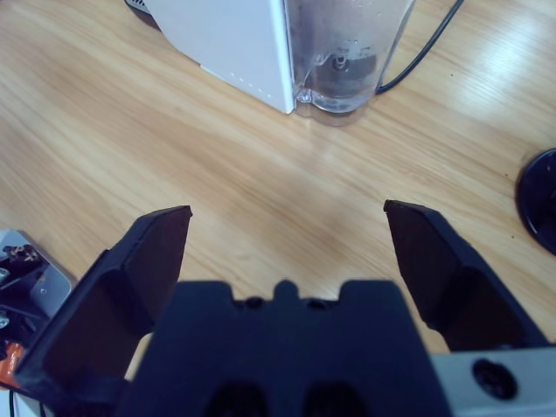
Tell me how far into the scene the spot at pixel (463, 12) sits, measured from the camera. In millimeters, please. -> 289 mm
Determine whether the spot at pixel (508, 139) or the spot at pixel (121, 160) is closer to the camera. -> the spot at pixel (508, 139)
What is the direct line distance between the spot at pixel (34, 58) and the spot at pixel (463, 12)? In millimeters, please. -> 542 mm
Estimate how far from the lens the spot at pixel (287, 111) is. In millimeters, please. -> 277 mm
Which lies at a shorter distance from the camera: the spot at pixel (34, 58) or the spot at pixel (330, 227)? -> the spot at pixel (330, 227)
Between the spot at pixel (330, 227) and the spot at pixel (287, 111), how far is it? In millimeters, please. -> 130 mm
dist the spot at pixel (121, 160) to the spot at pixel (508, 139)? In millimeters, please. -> 408 mm
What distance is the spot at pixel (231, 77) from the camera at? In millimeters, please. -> 287 mm
